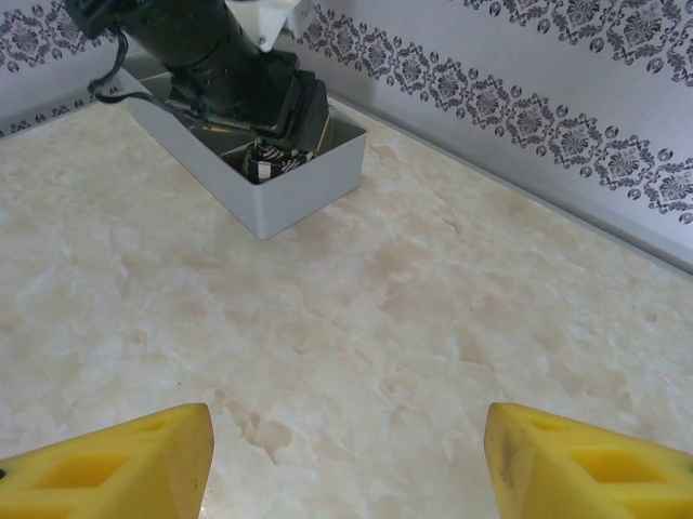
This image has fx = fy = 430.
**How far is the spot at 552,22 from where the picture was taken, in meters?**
Roughly 0.462 m.

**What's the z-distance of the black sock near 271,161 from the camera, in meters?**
0.409 m or so.

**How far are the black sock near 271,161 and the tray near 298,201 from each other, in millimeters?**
Looks like 62 mm.

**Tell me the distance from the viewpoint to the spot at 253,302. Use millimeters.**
That's 414 mm.

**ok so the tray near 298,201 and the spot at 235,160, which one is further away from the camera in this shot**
The spot at 235,160 is more distant.

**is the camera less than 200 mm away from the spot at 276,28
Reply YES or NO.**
NO.

